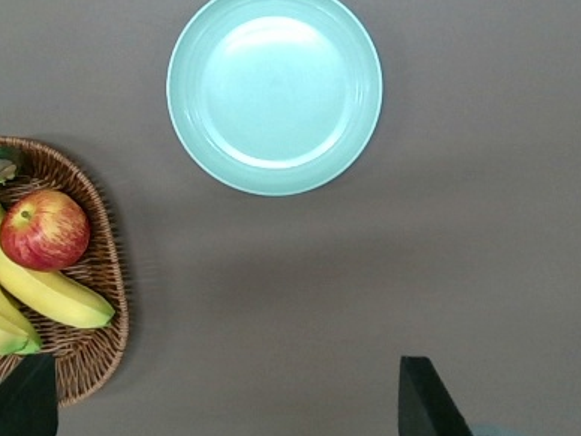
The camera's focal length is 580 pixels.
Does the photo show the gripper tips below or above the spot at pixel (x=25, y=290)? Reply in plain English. In the photo, the gripper tips are below the spot at pixel (x=25, y=290).
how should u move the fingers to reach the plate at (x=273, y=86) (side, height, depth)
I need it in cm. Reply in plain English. The hand-frame displacement from the fingertips to the plate at (x=273, y=86) is 1.6cm right, 8.7cm up and 39.3cm forward.
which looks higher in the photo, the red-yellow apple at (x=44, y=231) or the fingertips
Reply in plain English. In the photo, the red-yellow apple at (x=44, y=231) appears higher than the fingertips.
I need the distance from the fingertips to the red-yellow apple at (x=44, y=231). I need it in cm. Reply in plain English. Distance from the claw tips to the red-yellow apple at (x=44, y=231) is estimated at 40.0cm.
